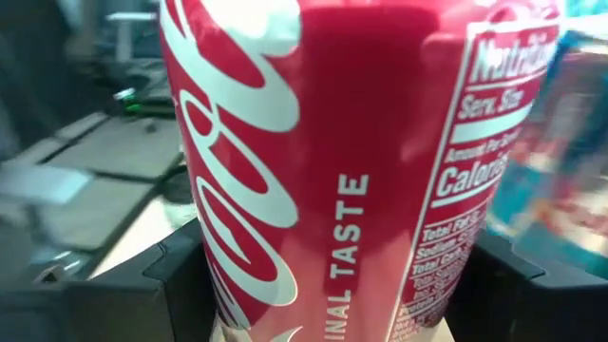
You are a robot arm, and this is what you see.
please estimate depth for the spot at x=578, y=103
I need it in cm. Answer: ~12.9 centimetres
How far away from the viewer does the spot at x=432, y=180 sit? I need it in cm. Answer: ~5.0 centimetres
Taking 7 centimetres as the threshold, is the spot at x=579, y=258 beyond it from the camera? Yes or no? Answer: yes
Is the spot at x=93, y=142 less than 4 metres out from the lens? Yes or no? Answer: yes
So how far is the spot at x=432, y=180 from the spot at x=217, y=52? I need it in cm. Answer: ~3.9 centimetres
